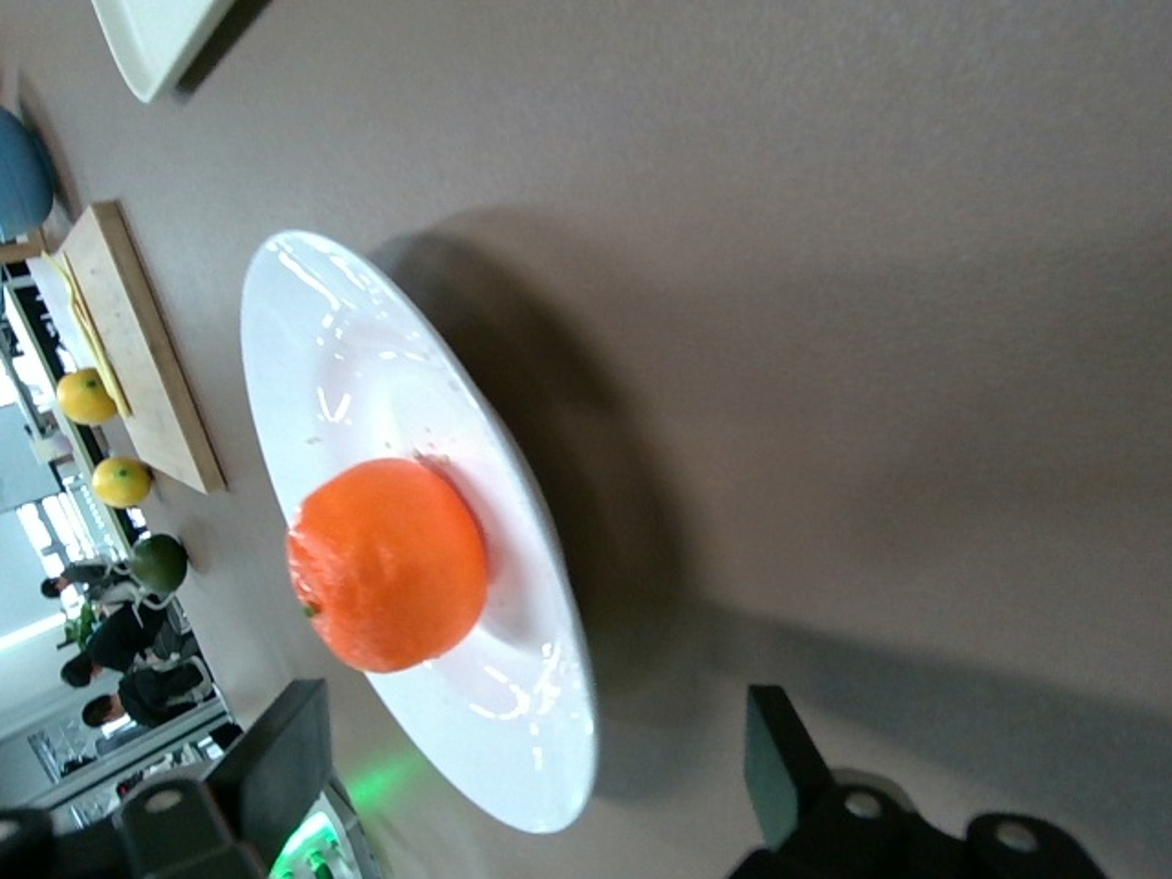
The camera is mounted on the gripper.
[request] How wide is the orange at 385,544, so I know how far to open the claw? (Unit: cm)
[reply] Something like 6.2 cm.
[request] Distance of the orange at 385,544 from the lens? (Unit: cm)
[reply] Maybe 22.7 cm.
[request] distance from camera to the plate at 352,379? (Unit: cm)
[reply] Approximately 27.4 cm.
